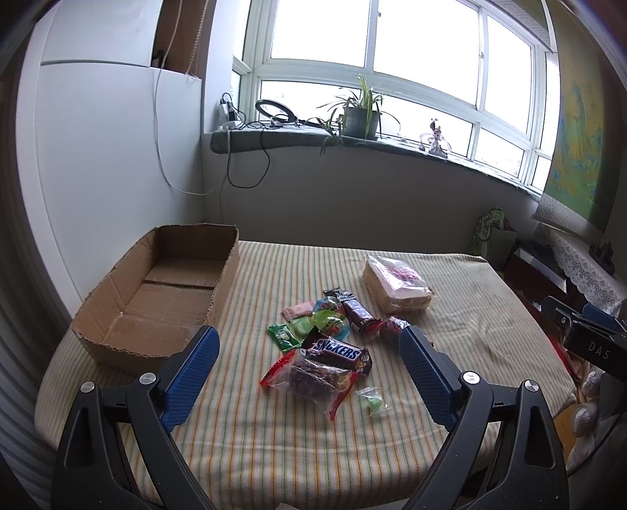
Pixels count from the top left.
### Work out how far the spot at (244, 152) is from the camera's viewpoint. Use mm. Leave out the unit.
720

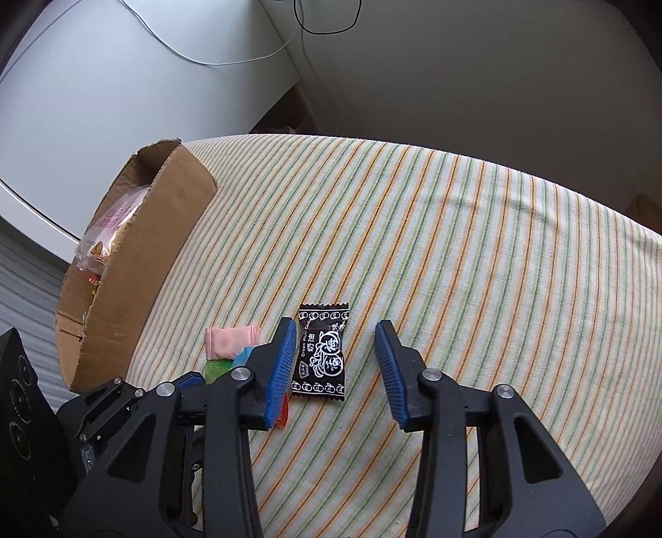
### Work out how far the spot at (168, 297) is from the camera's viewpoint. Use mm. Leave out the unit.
186

